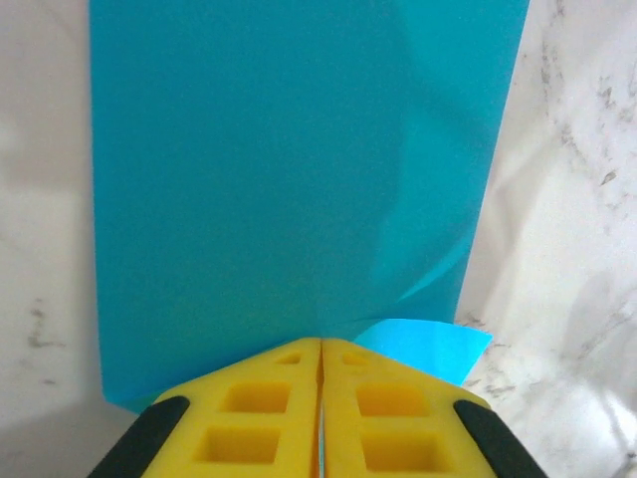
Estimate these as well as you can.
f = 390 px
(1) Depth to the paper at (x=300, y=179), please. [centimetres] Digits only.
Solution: 7.6
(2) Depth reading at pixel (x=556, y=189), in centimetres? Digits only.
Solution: 14.8
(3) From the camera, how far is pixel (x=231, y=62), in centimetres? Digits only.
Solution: 6.2
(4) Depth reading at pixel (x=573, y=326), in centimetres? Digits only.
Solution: 20.9
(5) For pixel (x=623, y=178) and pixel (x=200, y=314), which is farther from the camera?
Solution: pixel (x=623, y=178)
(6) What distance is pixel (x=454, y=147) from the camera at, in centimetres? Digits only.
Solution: 10.2
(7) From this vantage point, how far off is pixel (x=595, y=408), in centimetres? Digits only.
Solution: 30.2
